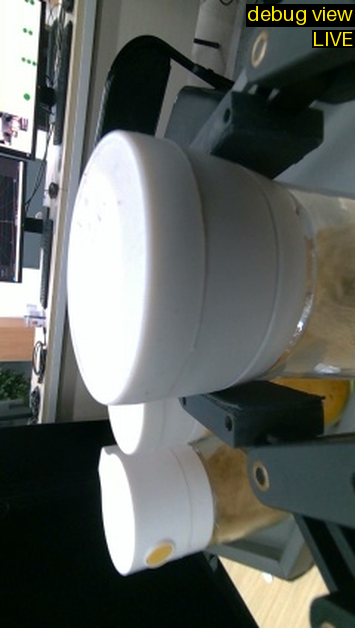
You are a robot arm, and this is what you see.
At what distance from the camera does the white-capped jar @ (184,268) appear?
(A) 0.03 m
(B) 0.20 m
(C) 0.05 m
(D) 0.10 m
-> (C) 0.05 m
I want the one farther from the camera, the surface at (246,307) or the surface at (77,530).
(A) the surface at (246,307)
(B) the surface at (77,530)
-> (B) the surface at (77,530)
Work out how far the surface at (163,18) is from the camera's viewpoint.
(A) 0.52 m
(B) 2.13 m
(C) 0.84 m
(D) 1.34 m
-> (D) 1.34 m
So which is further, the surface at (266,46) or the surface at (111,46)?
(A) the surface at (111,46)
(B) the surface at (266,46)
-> (A) the surface at (111,46)
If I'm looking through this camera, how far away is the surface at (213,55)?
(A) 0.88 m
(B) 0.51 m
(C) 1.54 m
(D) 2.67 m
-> (C) 1.54 m
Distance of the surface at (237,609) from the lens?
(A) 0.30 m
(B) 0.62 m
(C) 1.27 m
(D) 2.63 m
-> (C) 1.27 m
